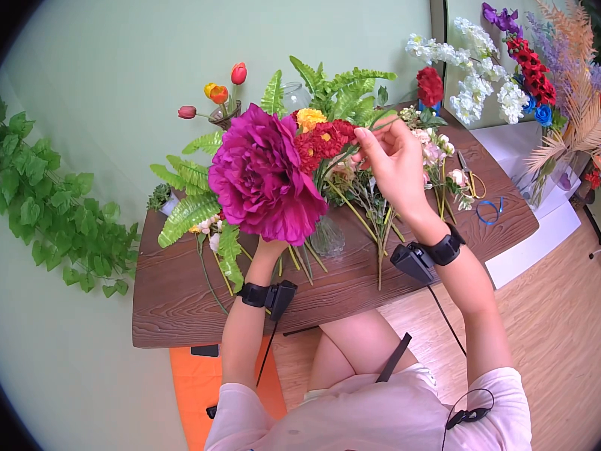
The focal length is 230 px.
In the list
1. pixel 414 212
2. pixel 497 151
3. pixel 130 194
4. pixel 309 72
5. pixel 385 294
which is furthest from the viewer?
pixel 130 194

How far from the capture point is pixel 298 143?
23.1 cm

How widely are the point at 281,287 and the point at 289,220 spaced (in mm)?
146

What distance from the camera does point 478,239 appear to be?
38.9 cm

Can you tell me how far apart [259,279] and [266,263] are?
27 millimetres

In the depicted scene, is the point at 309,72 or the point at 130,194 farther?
the point at 130,194

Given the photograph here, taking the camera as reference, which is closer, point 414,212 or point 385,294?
point 414,212

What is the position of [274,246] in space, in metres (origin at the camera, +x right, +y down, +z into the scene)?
(-0.040, 0.033, 0.353)

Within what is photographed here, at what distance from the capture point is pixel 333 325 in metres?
0.544

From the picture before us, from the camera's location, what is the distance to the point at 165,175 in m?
0.217

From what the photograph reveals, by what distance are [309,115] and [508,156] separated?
94.9 centimetres

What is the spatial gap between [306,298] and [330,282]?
0.058 m

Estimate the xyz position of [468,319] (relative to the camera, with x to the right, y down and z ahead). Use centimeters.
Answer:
(24.7, 14.1, 25.4)

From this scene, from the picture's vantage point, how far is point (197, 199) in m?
0.277

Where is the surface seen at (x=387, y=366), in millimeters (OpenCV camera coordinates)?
(192, 320, 423)

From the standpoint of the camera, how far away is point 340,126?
0.256 m

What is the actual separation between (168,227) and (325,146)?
0.218 meters

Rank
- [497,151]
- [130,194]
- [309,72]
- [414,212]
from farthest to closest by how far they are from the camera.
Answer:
[130,194] → [497,151] → [309,72] → [414,212]

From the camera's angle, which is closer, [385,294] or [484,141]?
[385,294]

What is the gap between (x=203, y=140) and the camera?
285mm

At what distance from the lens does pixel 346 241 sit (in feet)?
1.606

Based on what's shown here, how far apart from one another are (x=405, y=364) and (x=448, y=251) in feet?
1.240

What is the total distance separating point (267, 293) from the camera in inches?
14.23
